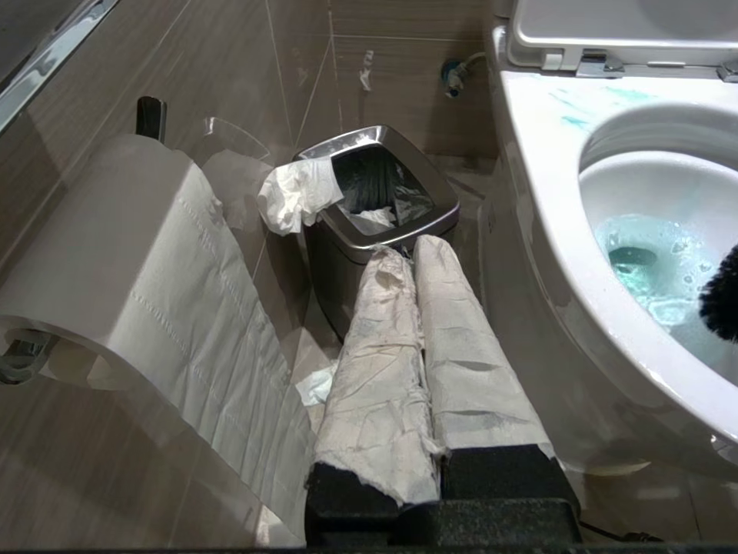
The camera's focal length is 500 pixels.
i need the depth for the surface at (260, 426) Approximately 14.2 inches.
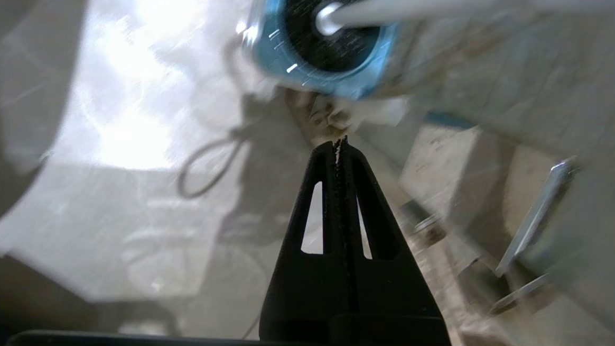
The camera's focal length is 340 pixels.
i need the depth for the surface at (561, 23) Approximately 18.8 inches.
